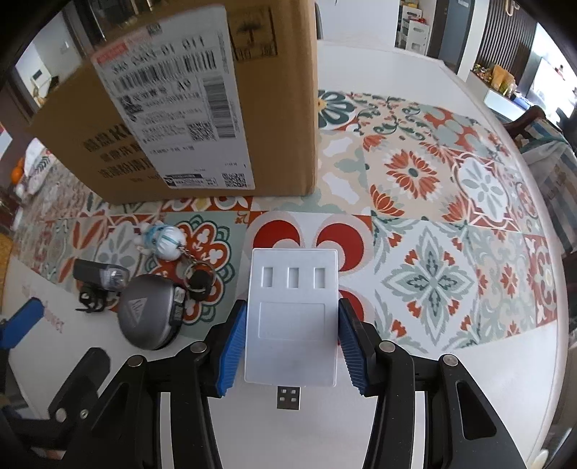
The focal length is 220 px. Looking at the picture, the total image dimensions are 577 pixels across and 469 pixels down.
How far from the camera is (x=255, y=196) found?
174mm

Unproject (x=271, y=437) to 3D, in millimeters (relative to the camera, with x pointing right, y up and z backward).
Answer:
(-13, -124, -106)

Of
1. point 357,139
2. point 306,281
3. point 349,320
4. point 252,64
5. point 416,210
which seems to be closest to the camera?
point 252,64

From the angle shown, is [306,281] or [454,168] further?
[454,168]

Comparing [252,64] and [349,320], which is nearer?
[252,64]

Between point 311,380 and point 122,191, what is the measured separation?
0.714 feet

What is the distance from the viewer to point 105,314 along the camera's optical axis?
146 millimetres

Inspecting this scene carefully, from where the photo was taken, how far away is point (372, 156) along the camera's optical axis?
0.181 meters

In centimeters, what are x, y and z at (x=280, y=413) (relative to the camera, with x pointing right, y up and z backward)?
(-0.7, -10.5, -11.3)

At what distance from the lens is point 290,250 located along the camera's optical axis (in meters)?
0.123

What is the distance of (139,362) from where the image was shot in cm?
6.2

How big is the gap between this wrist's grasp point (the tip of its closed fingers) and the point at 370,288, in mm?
53

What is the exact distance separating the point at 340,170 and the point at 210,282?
136mm

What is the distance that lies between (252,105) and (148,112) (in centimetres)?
6.0

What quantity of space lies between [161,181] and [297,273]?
0.422ft

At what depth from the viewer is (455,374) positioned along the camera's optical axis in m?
0.054

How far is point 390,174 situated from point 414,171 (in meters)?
0.027

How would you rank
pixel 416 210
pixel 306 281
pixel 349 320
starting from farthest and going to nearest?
1. pixel 416 210
2. pixel 306 281
3. pixel 349 320

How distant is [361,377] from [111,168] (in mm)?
212

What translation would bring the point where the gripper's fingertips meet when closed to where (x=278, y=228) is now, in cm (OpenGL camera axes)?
(-1.1, 5.1, -3.2)

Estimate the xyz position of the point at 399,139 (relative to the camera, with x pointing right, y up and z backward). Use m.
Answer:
(0.110, 0.111, -0.189)

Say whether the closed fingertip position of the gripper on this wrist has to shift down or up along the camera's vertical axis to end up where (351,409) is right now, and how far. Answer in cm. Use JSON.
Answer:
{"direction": "down", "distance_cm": 6.5}

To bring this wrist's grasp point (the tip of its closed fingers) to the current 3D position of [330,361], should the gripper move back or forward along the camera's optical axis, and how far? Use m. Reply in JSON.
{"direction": "back", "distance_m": 0.027}

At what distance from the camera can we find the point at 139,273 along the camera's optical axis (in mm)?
158

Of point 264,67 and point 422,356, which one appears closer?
point 264,67

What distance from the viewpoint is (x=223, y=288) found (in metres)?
0.148

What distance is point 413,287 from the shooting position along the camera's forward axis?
0.136 meters
